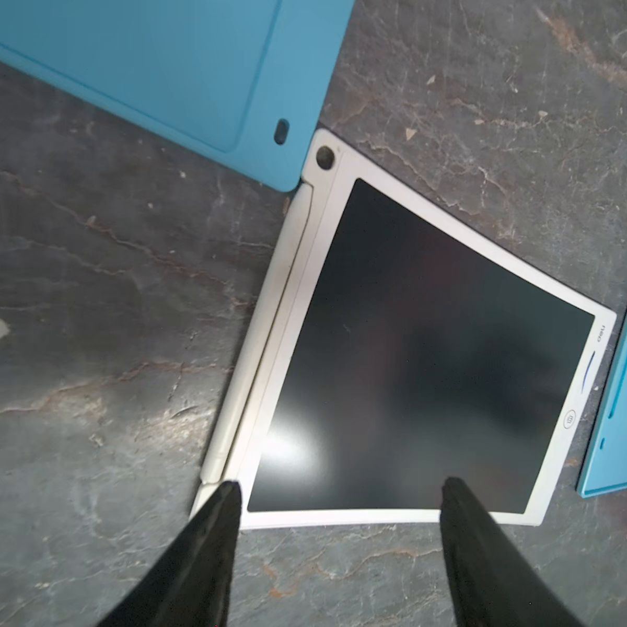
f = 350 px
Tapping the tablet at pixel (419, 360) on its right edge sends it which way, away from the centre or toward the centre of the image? Toward the centre
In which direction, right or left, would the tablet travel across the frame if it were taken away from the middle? Right
